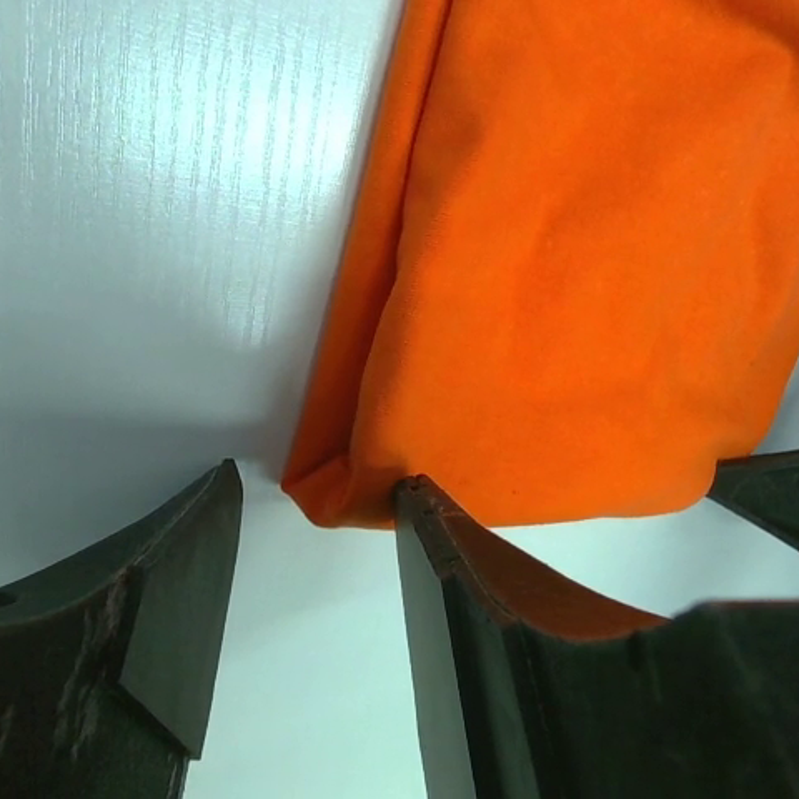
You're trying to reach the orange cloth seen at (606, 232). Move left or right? Right.
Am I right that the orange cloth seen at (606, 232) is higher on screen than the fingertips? Yes.
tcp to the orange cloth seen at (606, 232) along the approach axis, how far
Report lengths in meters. About 0.058 meters.
